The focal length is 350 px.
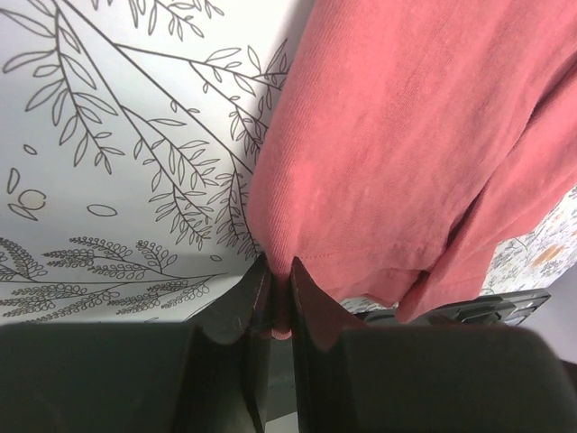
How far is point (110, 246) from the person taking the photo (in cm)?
10.8

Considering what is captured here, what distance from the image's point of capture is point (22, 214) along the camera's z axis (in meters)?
0.088

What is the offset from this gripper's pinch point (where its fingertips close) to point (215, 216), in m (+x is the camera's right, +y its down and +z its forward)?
(-0.021, -0.019, -0.028)

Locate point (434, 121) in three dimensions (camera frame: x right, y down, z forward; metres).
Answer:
(0.062, -0.040, 0.142)

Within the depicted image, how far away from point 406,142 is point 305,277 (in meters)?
0.071

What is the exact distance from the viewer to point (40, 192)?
0.087 m

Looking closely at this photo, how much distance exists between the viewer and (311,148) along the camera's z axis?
4.55 inches

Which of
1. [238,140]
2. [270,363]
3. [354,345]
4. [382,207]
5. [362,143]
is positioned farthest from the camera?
[270,363]

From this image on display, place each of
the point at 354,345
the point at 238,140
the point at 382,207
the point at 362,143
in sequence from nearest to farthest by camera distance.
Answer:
the point at 354,345
the point at 238,140
the point at 362,143
the point at 382,207

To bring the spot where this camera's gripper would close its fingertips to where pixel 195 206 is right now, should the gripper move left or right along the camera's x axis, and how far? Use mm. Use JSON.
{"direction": "left", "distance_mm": 26}

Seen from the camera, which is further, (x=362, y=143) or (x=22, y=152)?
(x=362, y=143)

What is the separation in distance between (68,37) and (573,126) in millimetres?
249

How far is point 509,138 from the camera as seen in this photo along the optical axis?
0.573ft

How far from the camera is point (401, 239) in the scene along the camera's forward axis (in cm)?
18.9

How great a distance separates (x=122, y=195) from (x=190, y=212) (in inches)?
0.89

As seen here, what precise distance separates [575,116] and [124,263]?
0.785 ft

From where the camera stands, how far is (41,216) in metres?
0.091

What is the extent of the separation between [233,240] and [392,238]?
0.092 meters

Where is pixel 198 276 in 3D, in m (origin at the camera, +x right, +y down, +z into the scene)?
(-0.032, 0.022, 0.136)

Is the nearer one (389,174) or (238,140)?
(238,140)

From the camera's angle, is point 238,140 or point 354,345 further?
point 238,140

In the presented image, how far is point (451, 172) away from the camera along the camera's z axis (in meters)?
0.171

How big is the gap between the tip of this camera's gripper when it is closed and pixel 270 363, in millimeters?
105

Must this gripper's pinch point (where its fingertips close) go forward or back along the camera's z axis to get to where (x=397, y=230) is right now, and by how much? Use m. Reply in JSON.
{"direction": "forward", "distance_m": 0.031}

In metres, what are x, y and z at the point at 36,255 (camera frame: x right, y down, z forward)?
(-0.068, 0.010, 0.097)

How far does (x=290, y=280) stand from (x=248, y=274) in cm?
1.9

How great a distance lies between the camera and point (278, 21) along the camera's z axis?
89mm
